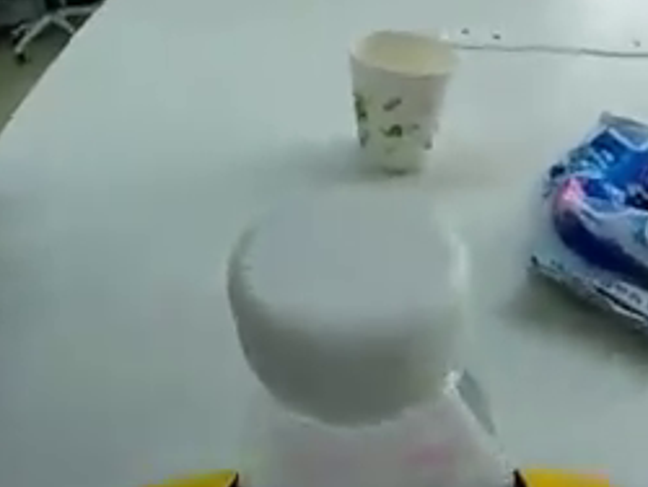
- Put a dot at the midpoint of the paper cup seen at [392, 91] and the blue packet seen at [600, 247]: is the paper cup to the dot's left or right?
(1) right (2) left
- 2
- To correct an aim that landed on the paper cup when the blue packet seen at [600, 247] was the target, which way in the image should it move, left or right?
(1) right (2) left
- 1
